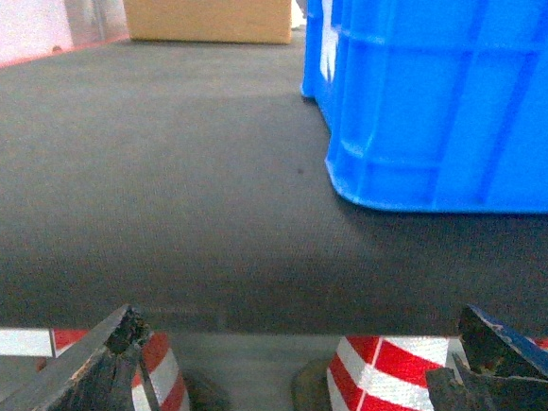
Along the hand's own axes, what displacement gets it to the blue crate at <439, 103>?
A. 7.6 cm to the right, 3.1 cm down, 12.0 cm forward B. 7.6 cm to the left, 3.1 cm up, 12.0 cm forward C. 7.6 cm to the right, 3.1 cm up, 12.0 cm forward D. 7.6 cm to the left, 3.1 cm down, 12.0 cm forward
C.
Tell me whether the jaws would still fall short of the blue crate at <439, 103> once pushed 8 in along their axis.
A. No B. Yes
A.
